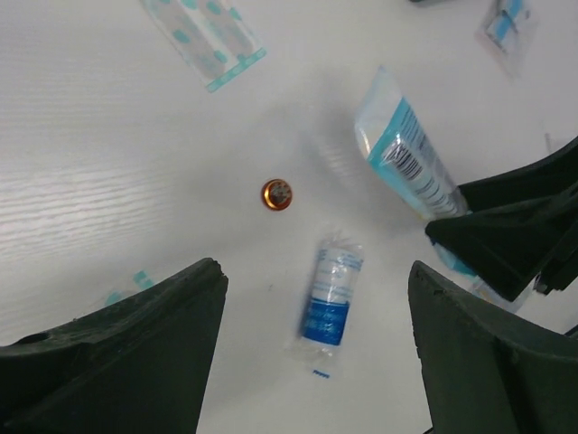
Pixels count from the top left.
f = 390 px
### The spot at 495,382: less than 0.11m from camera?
Yep.

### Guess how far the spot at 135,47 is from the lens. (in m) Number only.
0.290

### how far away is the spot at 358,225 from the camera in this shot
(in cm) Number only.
36.8

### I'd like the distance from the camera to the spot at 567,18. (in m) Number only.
0.585

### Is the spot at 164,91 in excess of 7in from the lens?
Yep.

